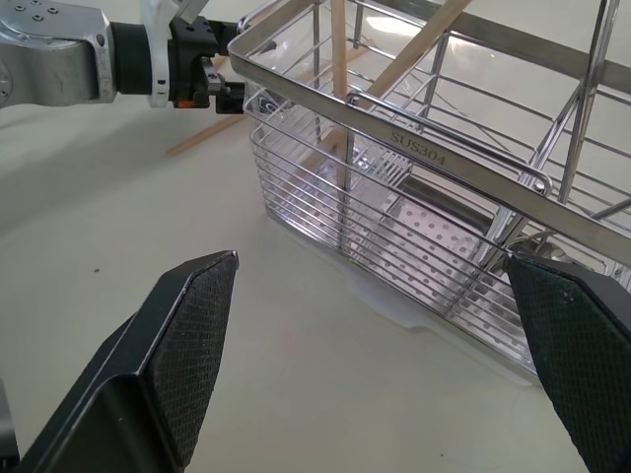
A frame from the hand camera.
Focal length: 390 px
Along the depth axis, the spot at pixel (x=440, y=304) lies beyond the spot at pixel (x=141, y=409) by 184mm.
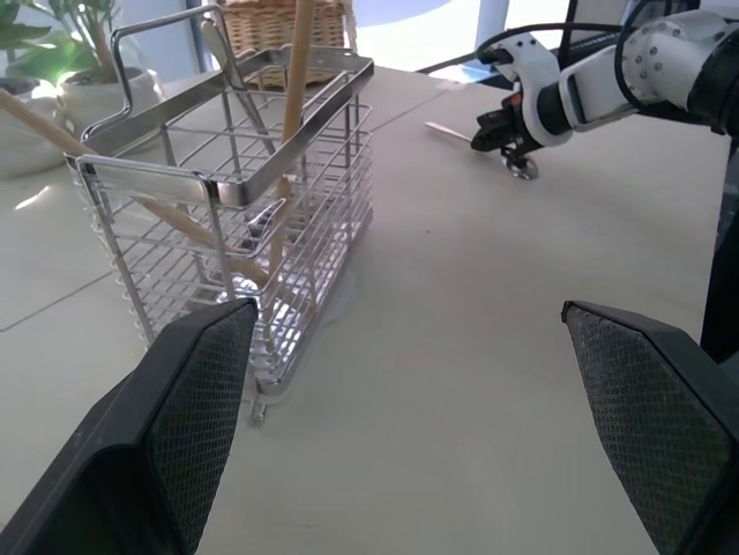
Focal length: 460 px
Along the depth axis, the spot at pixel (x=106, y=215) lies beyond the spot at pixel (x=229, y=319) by 108mm.
